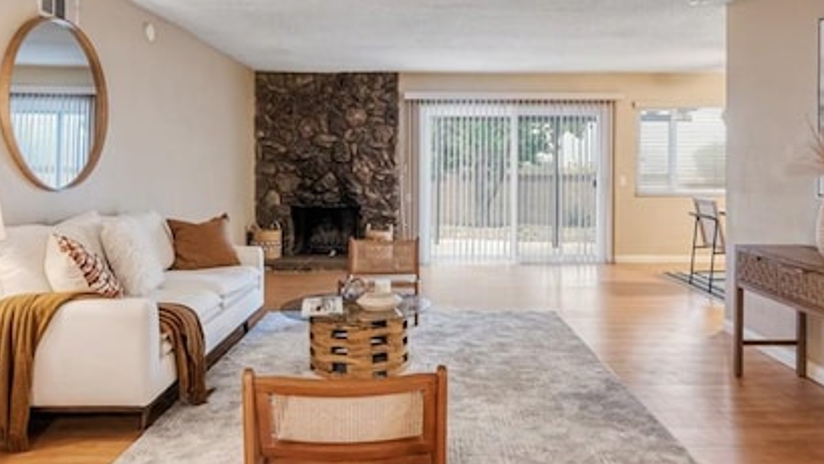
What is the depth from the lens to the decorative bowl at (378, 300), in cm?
321.9
